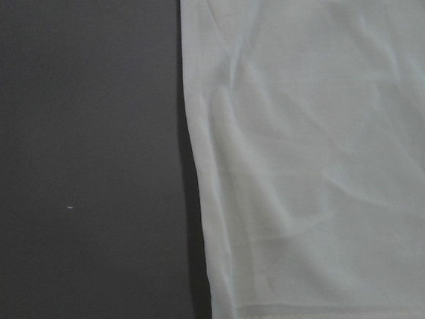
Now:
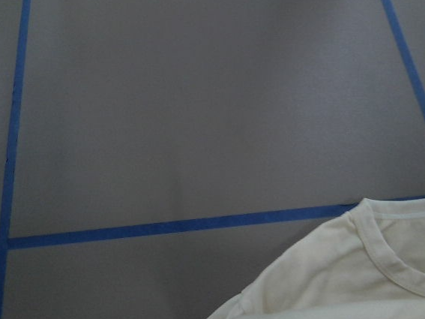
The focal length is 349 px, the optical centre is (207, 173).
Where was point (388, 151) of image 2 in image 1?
out of view
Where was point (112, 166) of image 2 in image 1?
out of view
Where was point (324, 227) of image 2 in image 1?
out of view
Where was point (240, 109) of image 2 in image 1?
out of view
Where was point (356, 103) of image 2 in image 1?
out of view
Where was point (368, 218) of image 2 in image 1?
out of view
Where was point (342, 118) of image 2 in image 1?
out of view
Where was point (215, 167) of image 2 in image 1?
out of view
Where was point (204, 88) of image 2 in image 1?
out of view
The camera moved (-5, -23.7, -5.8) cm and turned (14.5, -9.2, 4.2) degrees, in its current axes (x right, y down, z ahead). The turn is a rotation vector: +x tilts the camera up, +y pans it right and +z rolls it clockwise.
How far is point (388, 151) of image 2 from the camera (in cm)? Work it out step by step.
Match in image 1: out of view, so can't triangulate
Depth ≈ 31.8 cm
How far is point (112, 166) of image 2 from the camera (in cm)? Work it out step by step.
Match in image 1: out of view, so can't triangulate
Depth ≈ 32.8 cm
